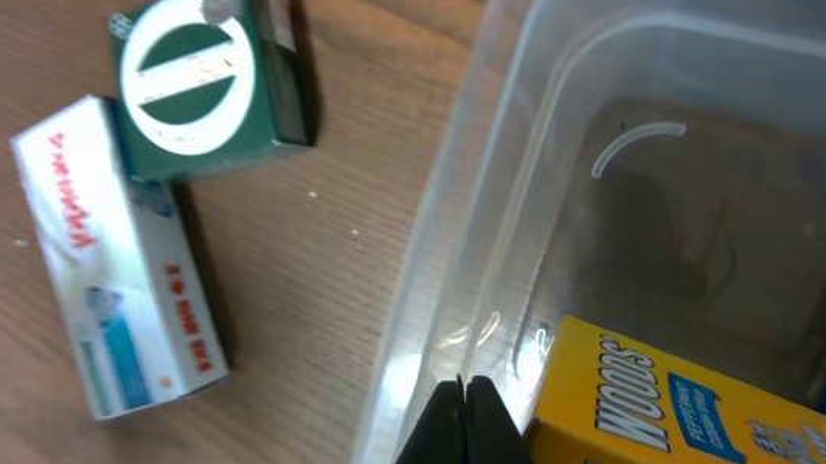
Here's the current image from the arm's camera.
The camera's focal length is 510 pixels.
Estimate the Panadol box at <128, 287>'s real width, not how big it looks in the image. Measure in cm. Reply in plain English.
Side to side, the width of the Panadol box at <128, 287> is about 5.3 cm.
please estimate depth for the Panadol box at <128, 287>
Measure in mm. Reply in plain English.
The Panadol box at <128, 287> sits 192 mm from the camera.
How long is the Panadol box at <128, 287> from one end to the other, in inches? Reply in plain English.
The span of the Panadol box at <128, 287> along its longest direction is 4.7 in.
